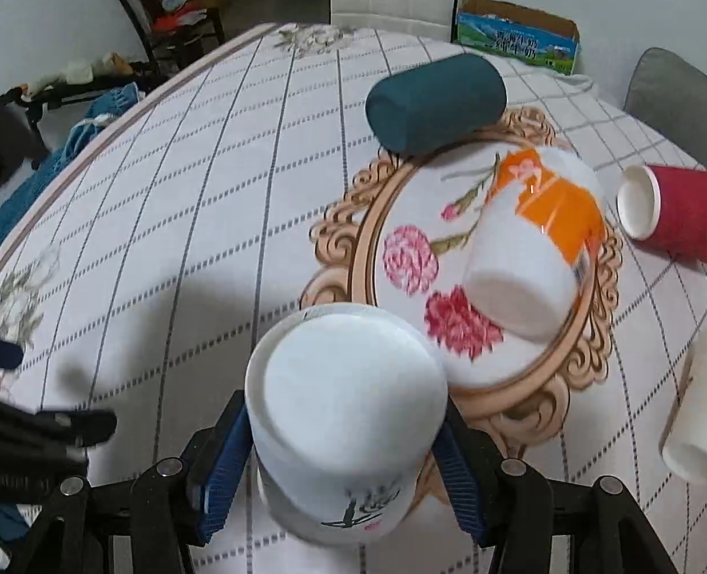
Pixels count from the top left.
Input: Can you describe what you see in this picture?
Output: A black gripper is around a white cup-like object on a table with a floral, grid-lined covering, with several other cup-like objects lying on their sides and a box at the far edge.
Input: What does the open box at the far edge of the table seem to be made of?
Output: It seems to be made of cardboard.
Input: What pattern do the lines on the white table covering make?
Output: A diamond-like grid
Input: What distance is pixel <481, 282> from the camera at? No need to be exact.
Output: 17 centimeters.
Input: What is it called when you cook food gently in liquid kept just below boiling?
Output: Simmering
Input: How far does pixel <496, 148> lie from the point of view of this shot? No need to be exact.
Output: 28 centimeters.
Input: What is the depth value of the glossy floral tabletop at <206, 216>? No need to be exact.
Output: 25 centimeters.
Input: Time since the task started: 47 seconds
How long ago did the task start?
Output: 47 seconds ago
Input: In three-dimensional space, how far apart are pixel <413, 399> and the glossy floral tabletop at <206, 216>? No need to be exact.
Output: 22 centimeters.
